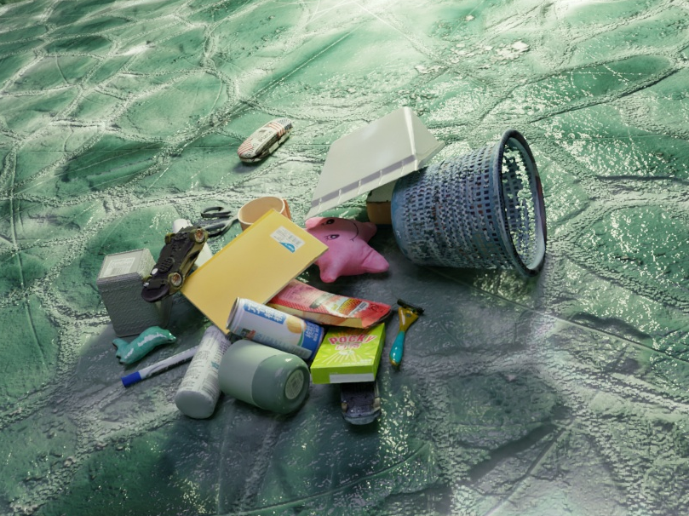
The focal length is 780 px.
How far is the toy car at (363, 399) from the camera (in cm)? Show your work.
Endpoints: (360, 381), (360, 425)
Real size ≈ 6.0 cm
Size in pixels = 425 - 381 = 44 px
Depth = focal length * real size / size in pixels = 780 * 6.0 / 44 = 106.4 cm
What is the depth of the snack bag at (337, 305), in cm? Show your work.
Endpoints: (278, 293), (381, 322)
Real size ≈ 16.4 cm
Size in pixels = sqrt((381 - 278)^2 + (322 - 293)^2) = 107 px
Depth = focal length * real size / size in pixels = 780 * 16.4 / 107 = 119.6 cm
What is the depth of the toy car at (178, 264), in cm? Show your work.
Endpoints: (192, 225), (156, 302)
Real size ≈ 13.4 cm
Size in pixels = sqrt((192 - 156)^2 + (302 - 225)^2) = 85 px
Depth = focal length * real size / size in pixels = 780 * 13.4 / 85 = 123.0 cm
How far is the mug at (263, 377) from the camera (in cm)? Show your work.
Endpoints: (220, 363), (308, 392)
Real size ≈ 12.9 cm
Size in pixels = sqrt((308 - 220)^2 + (392 - 363)^2) = 93 px
Depth = focal length * real size / size in pixels = 780 * 12.9 / 93 = 108.2 cm
